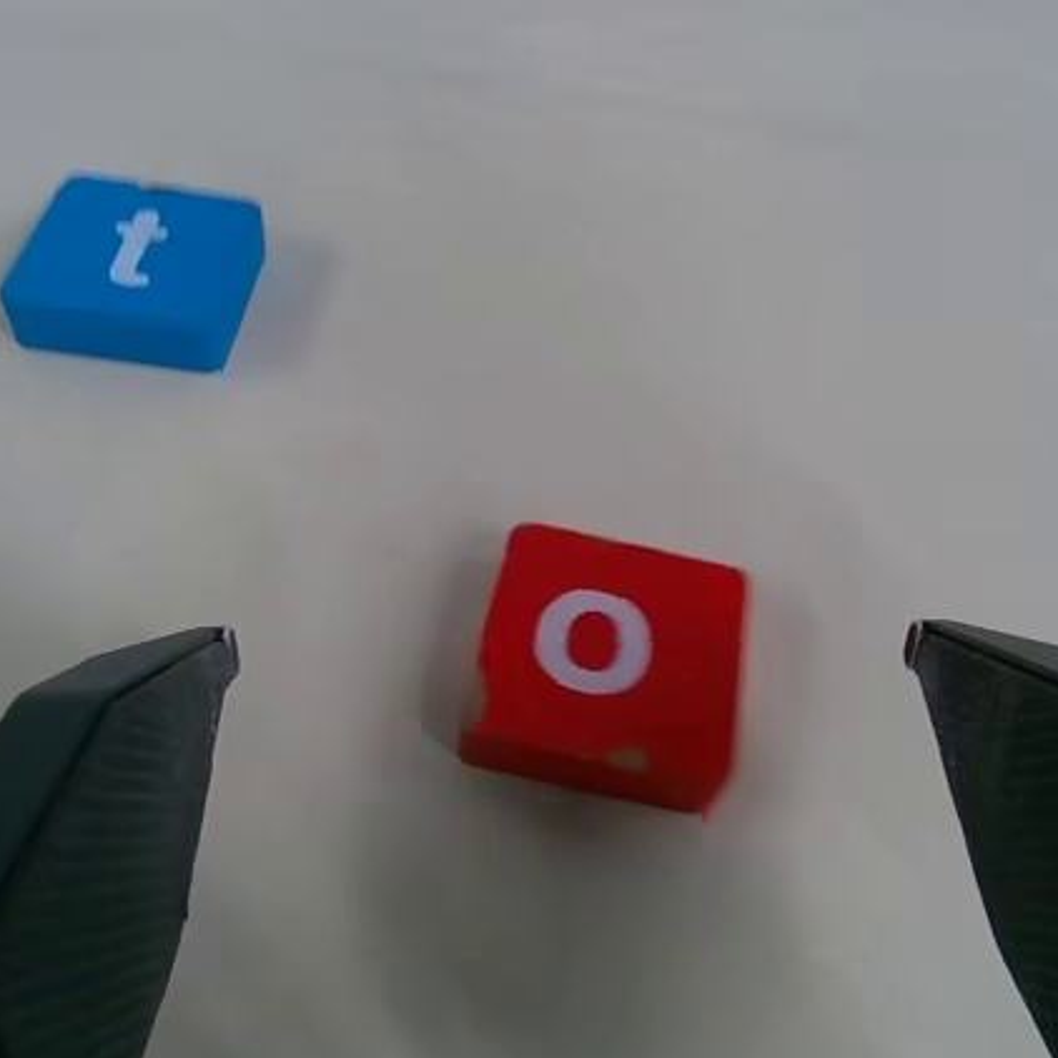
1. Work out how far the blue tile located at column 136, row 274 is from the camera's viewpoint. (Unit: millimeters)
I'd say 156 mm.
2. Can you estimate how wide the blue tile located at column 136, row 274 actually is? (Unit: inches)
Close to 1.4 in.
